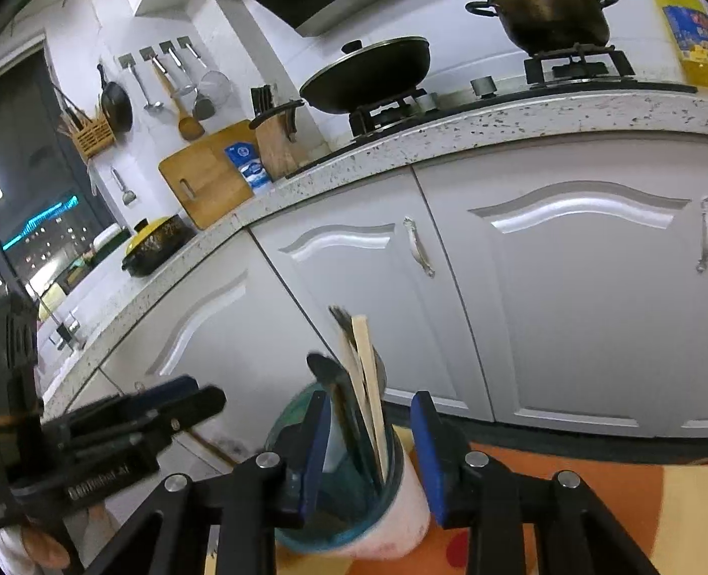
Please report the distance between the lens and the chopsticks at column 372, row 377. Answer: about 169 millimetres
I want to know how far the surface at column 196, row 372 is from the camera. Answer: about 598 millimetres
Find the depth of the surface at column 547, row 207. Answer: about 337 millimetres
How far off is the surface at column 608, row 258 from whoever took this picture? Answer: about 314 millimetres
